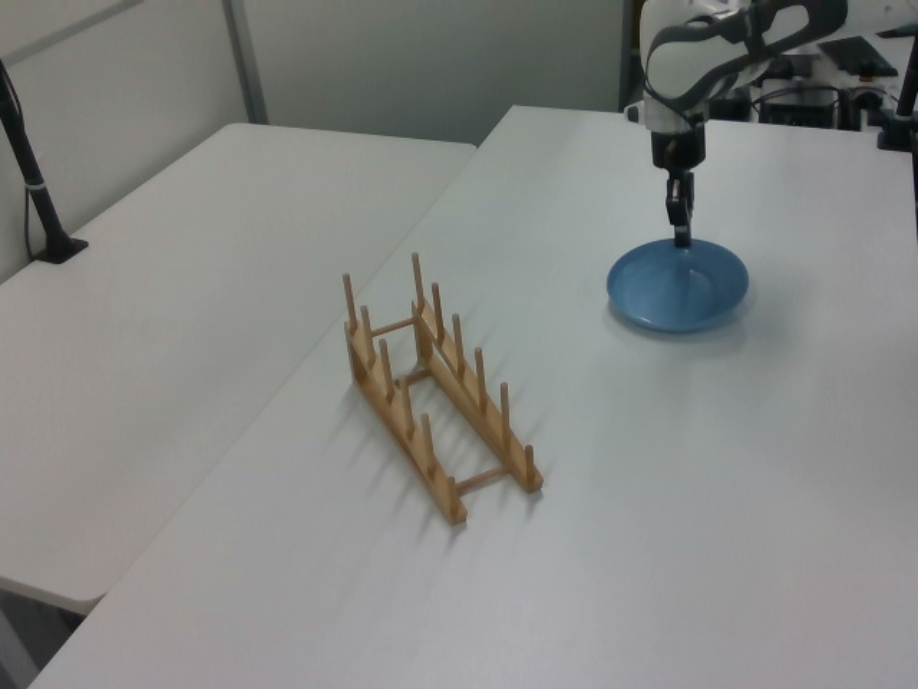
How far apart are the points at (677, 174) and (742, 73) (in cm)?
18.0
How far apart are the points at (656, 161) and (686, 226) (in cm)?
11.0
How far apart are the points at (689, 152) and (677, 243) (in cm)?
14.5
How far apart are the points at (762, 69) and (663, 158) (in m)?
0.18
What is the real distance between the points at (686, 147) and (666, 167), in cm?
4.0
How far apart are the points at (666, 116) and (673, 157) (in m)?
0.06
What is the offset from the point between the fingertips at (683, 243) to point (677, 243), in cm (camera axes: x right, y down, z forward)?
-1.2, 0.2, -1.3
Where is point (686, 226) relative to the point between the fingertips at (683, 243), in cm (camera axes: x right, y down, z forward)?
-0.3, -2.2, -2.9
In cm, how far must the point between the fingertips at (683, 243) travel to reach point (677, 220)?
6.0
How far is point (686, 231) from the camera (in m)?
1.30
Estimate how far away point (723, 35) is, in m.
1.01
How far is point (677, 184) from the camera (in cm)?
125.2
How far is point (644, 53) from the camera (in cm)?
119.5
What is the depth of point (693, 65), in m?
1.05
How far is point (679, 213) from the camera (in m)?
1.26
